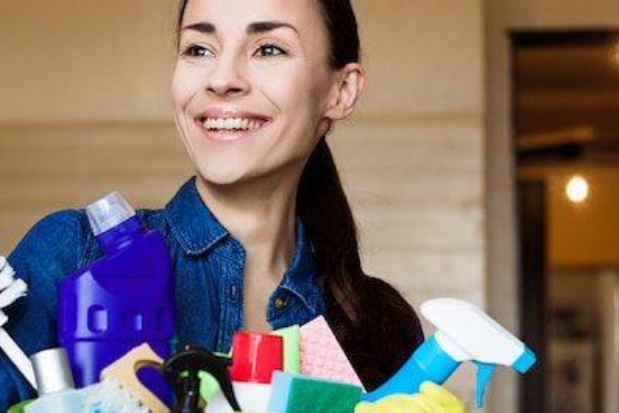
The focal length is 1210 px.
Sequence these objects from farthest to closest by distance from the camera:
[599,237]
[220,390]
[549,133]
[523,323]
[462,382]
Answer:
[599,237]
[549,133]
[523,323]
[462,382]
[220,390]

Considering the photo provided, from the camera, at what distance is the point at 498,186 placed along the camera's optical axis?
2845 mm

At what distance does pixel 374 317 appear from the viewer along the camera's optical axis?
1.12 metres

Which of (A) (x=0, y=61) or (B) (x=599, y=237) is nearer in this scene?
(A) (x=0, y=61)

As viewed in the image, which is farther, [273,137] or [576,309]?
[576,309]

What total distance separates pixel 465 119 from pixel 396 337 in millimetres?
1398

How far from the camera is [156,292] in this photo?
2.68 feet

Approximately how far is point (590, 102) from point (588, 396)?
7.61ft

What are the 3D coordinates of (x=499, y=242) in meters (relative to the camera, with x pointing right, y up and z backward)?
(0.46, -0.09, -2.92)

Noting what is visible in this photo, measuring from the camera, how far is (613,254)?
6587mm

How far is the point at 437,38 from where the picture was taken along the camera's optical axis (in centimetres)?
249

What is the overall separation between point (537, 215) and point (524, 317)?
1.21ft

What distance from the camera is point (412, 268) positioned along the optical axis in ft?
8.03

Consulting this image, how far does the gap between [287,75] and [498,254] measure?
1994mm

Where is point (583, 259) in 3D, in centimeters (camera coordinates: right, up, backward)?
(152, -29, -667)

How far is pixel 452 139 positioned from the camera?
247 centimetres

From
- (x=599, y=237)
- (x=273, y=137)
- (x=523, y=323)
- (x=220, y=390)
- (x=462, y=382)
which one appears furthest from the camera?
(x=599, y=237)

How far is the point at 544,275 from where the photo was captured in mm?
4364

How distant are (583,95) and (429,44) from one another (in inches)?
123

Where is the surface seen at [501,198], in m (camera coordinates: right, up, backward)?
(0.45, 0.02, -2.86)

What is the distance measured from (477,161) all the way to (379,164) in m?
0.20

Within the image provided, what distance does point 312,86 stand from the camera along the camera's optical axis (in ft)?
3.36
